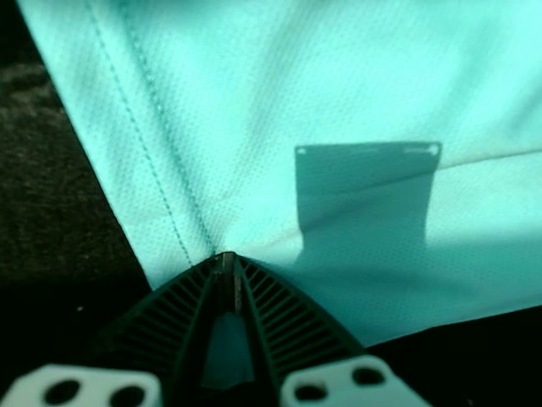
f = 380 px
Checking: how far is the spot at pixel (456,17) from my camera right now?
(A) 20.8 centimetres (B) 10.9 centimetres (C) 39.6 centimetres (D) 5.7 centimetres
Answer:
(B) 10.9 centimetres
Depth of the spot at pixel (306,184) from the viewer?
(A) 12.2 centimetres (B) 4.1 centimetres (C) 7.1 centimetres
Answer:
(A) 12.2 centimetres
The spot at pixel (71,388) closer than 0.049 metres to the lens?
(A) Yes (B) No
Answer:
(B) No
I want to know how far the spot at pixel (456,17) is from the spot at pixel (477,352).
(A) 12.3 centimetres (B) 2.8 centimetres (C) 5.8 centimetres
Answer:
(A) 12.3 centimetres
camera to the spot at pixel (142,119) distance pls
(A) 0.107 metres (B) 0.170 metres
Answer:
(A) 0.107 metres
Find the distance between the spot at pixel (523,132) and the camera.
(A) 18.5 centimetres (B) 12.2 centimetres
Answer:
(B) 12.2 centimetres
